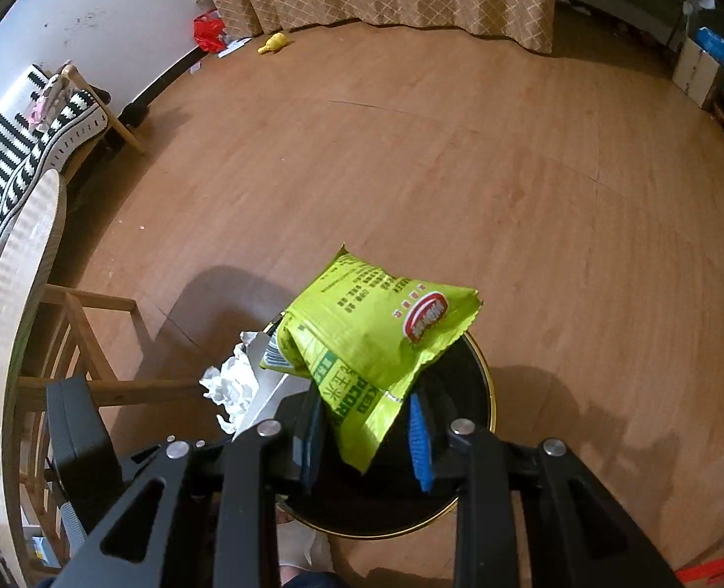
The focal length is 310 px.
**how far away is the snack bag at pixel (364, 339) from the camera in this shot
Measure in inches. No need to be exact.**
4

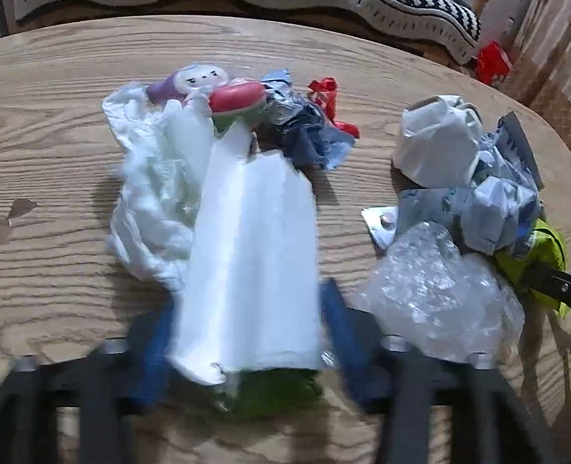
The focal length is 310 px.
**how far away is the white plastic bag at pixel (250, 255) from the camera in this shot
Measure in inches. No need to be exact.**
4

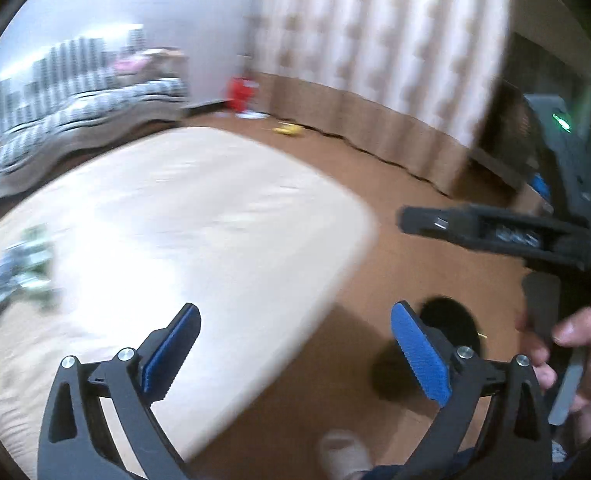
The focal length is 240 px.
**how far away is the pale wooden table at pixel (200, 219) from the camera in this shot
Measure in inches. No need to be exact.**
11

